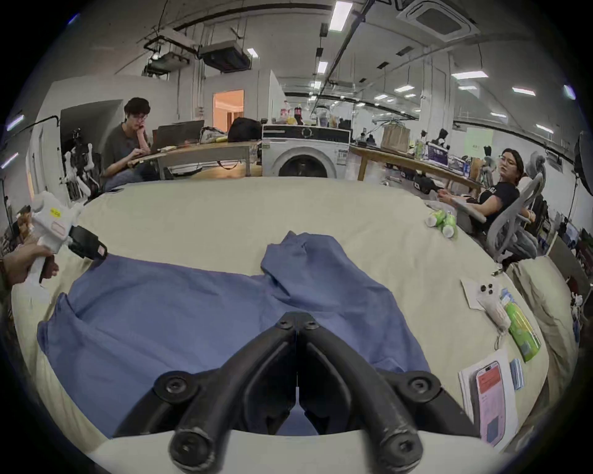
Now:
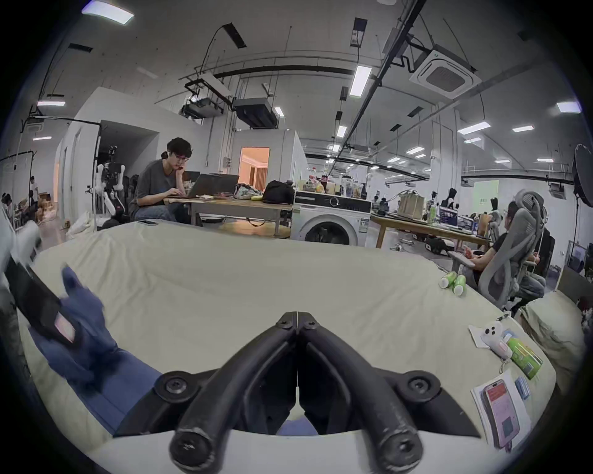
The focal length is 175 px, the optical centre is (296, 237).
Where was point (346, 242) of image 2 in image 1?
[324, 175]
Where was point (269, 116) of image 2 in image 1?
[241, 57]
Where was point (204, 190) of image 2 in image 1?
[166, 142]
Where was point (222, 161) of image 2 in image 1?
[194, 111]
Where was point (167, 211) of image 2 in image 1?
[133, 174]
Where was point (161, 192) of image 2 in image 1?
[125, 156]
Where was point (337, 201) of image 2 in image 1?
[310, 131]
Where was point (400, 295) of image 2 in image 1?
[376, 231]
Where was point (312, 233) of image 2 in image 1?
[288, 169]
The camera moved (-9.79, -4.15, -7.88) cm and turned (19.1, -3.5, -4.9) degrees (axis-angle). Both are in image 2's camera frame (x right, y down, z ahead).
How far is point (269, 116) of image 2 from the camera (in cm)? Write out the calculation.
Match in image 1: (241, 57)
Lens distortion: too large to triangulate
Depth ~ 473.1 cm
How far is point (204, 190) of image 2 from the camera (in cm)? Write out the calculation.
Match in image 1: (166, 142)
Lens distortion: too large to triangulate
Depth ~ 124.1 cm
